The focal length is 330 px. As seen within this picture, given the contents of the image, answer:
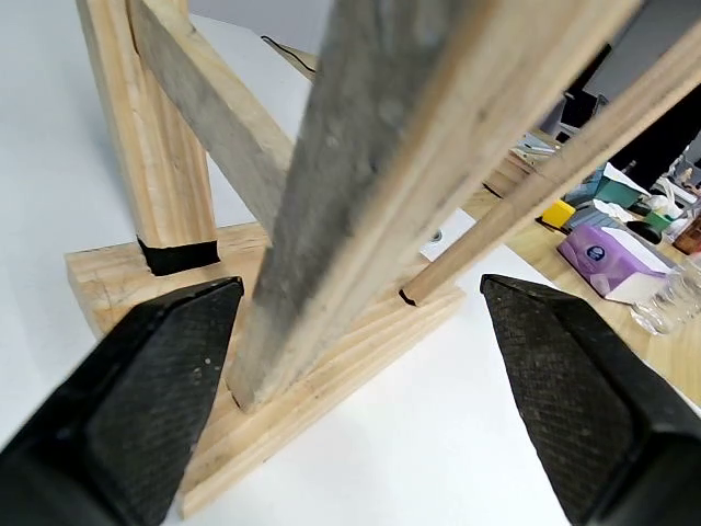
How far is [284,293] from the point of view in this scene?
0.281ft

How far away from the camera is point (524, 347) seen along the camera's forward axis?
0.079 m

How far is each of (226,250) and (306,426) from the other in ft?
0.372

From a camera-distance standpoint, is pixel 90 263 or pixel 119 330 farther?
pixel 90 263

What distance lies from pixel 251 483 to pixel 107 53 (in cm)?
17.7

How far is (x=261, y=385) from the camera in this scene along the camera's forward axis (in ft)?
0.383

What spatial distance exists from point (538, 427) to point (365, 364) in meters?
0.125

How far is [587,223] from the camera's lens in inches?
21.18

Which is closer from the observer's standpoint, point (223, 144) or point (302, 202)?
point (302, 202)

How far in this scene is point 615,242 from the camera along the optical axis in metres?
0.498

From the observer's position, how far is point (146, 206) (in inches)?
6.14

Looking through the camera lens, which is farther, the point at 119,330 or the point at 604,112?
the point at 604,112

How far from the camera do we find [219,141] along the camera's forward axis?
0.328 ft

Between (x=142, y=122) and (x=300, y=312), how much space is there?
0.373 feet

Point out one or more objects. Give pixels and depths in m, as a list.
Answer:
- tissue box (608, 258): 0.494 m

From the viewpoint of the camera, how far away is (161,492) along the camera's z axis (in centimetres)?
6.3

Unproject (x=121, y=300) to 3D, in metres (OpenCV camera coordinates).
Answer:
(-0.104, 0.012, 0.147)

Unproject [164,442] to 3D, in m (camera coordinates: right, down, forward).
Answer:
(-0.037, 0.032, 0.064)
